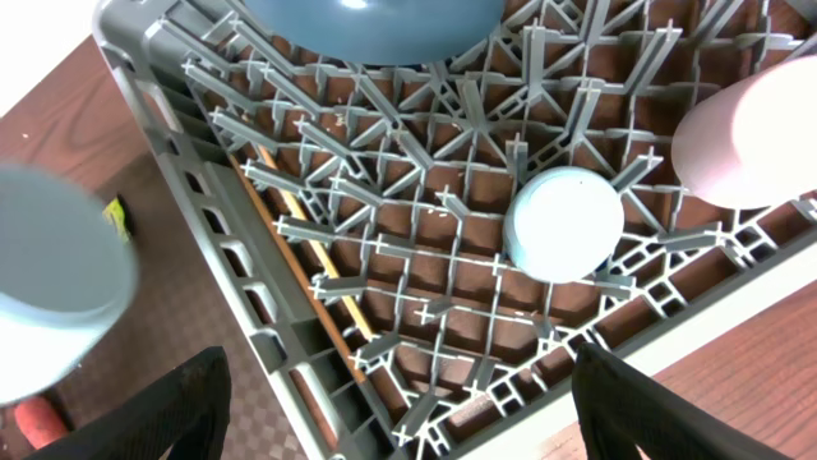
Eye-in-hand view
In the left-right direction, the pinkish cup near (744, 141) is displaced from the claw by 0.156 m to the right.
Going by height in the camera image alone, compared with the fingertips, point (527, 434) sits lower.
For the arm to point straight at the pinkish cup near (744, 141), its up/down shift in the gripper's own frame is 0.029 m up.
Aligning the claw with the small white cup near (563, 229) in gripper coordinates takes 0.085 m to the right and 0.022 m down.
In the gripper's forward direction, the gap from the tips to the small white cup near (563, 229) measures 0.131 m.
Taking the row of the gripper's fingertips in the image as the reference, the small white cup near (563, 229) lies above it.
